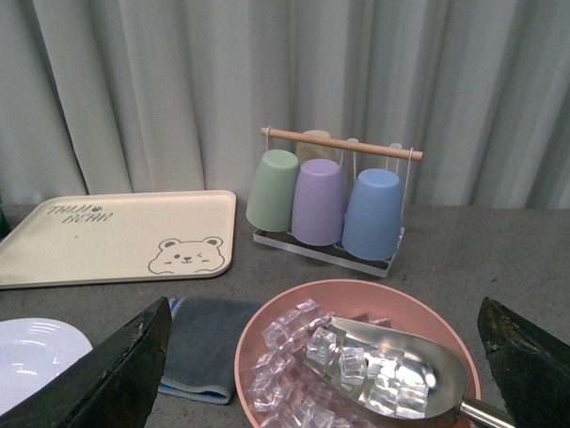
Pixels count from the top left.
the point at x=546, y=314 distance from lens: 489 millimeters.
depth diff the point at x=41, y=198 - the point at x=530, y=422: 685 millimeters.
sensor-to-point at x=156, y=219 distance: 695 millimeters.
